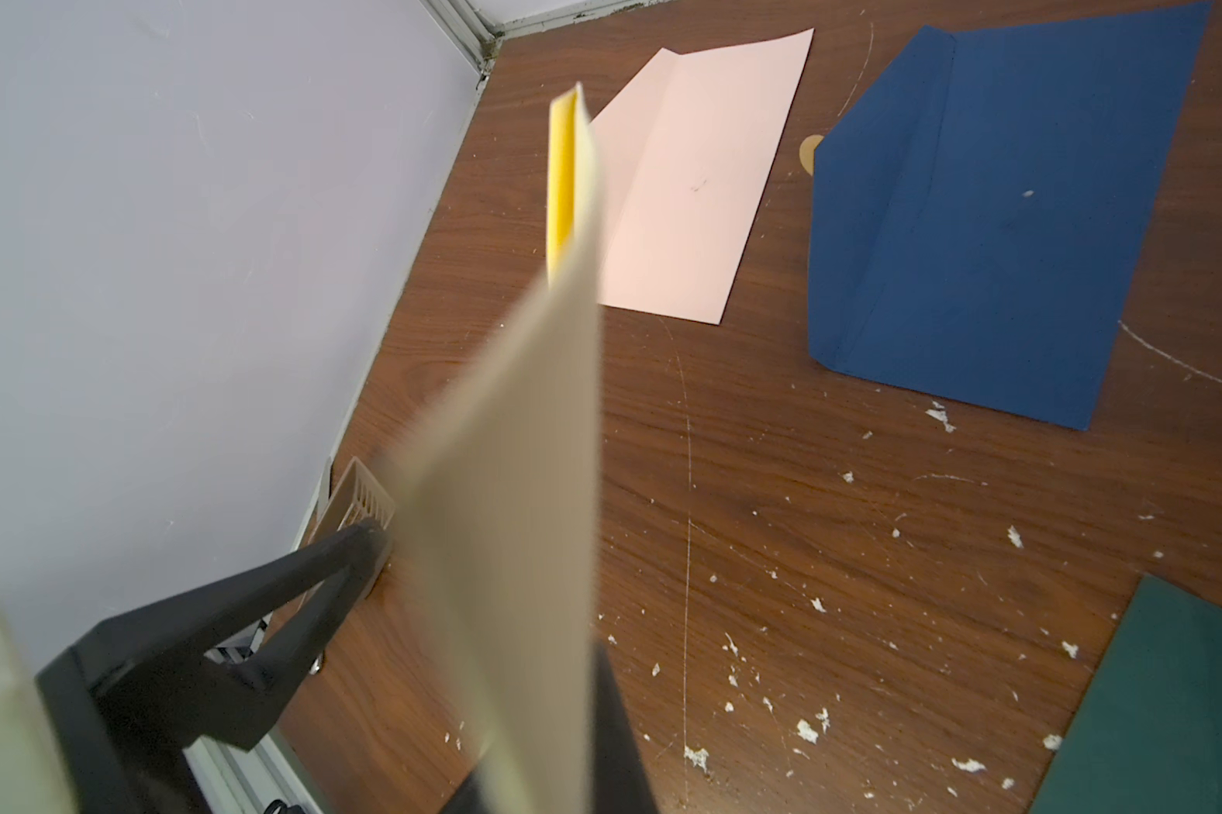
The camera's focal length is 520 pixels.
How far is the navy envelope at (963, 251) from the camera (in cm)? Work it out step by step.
Physical size: about 22.4 cm
Edges: (923, 391), (1028, 26)
Size in pixels = sqrt((1028 - 923)^2 + (391 - 26)^2) = 380 px
Depth = focal length * physical size / size in pixels = 520 * 22.4 / 380 = 30.7 cm
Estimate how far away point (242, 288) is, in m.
0.513
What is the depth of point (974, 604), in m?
0.254
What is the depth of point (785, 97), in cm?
39.9
